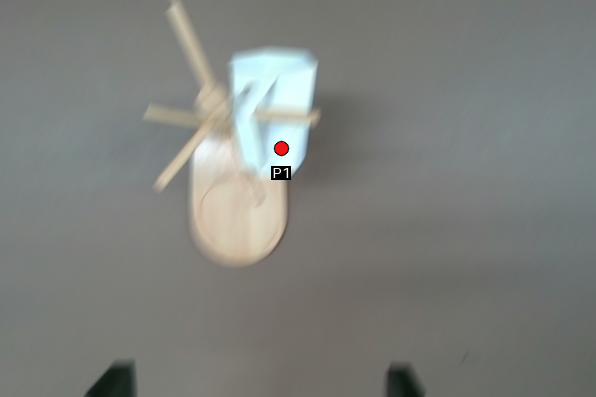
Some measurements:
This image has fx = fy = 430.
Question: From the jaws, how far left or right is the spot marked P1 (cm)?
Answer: 0.5 to the right

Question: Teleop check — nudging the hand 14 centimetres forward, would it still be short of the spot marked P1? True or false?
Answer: True

